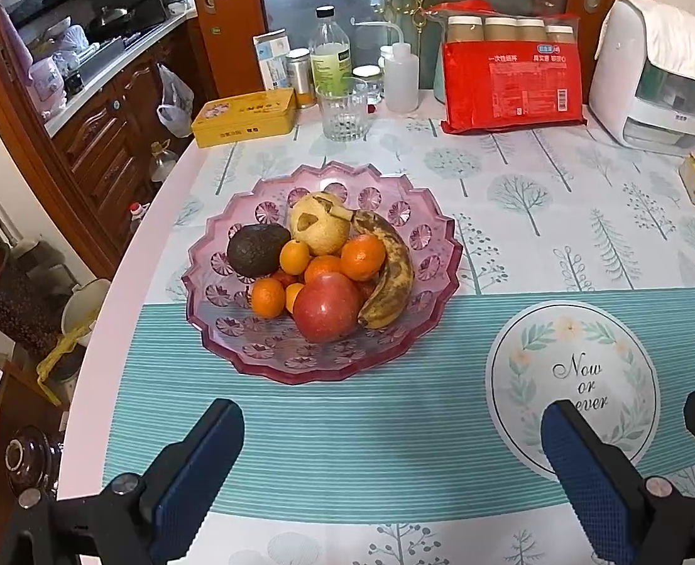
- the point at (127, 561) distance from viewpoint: 4.8 centimeters
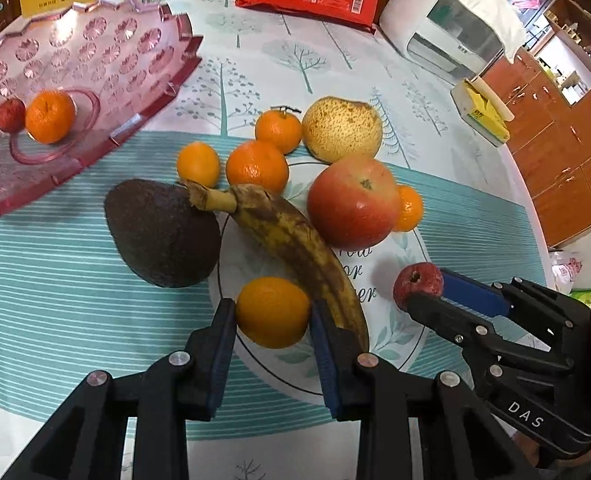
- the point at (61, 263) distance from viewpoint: 13.6 centimeters
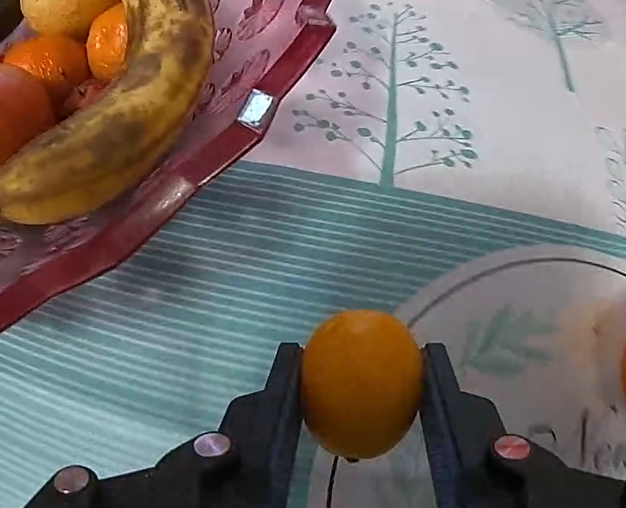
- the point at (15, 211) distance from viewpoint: 12.3 centimeters
